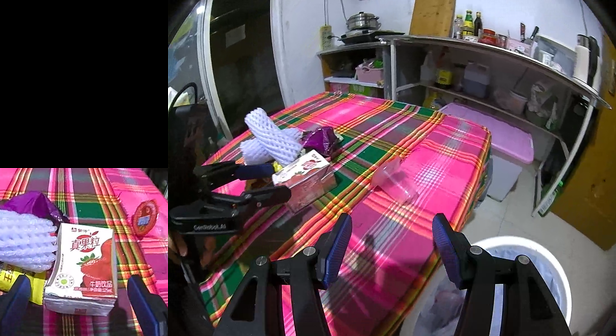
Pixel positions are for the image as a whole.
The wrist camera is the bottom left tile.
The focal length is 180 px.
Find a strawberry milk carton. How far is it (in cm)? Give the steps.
Location: (82, 271)
Edge pixels: (54, 266), (116, 274)
Span in the image = sqrt((116 - 54)**2 + (274 - 266)**2) = 63 px
Real span ~ 4.7 cm
Distance from the camera = focal length * real span / span in the image = 180 * 4.7 / 63 = 13.4 cm
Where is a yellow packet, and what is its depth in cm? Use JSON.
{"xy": [37, 288], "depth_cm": 14.3}
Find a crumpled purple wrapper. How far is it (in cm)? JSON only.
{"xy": [35, 204], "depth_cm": 17.0}
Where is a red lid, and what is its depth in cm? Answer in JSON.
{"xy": [145, 217], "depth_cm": 20.0}
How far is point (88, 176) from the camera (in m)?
0.326
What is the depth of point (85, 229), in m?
0.162
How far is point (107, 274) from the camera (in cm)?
13.0
